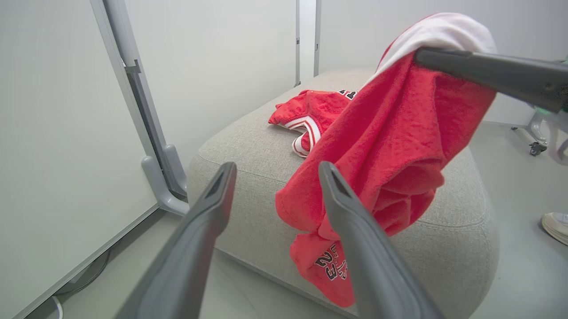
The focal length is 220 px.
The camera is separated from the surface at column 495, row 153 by 99.1 cm.
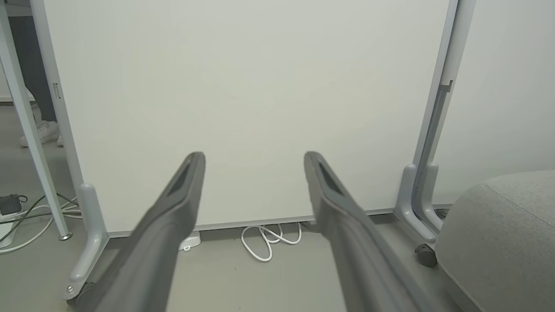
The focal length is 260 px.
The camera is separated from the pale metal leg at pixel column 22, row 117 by 68.1 cm.
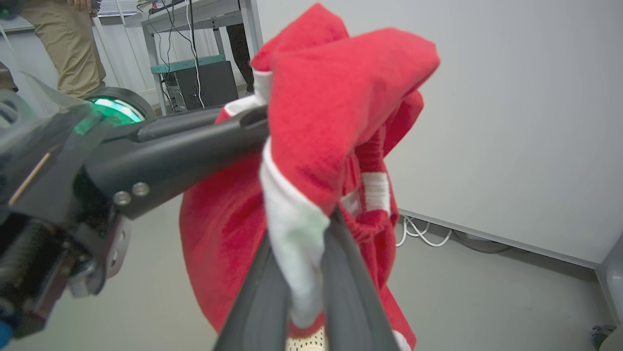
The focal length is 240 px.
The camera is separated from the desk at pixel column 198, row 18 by 107.0 cm.
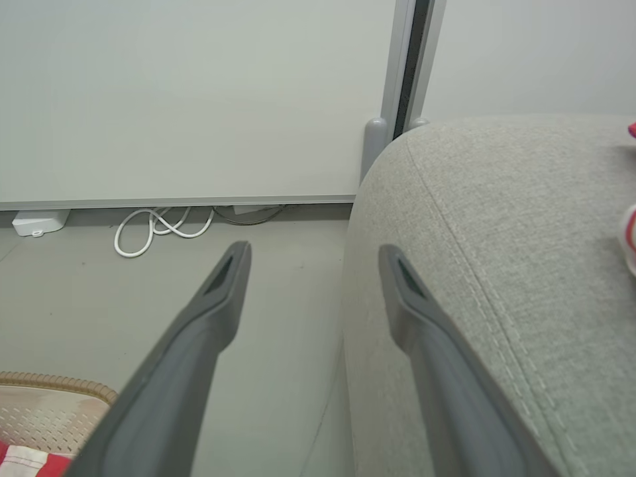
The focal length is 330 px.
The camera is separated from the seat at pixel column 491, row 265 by 15.4 cm.
